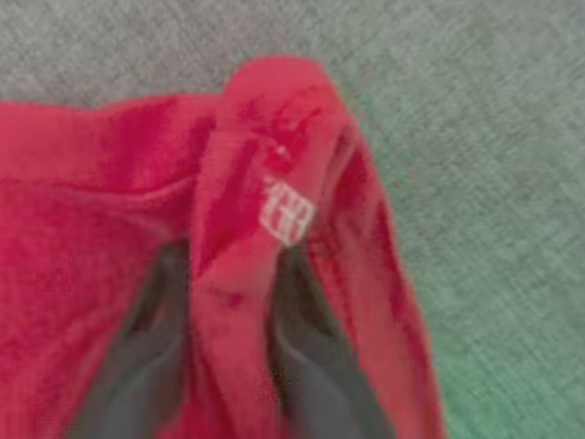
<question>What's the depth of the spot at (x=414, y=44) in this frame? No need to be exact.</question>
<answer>Around 10 centimetres.</answer>
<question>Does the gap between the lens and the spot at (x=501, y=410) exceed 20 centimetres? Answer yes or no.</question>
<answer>No.</answer>
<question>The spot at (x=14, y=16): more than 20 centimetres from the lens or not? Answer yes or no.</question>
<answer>No.</answer>
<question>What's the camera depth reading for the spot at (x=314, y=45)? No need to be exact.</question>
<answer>Around 9 centimetres.</answer>
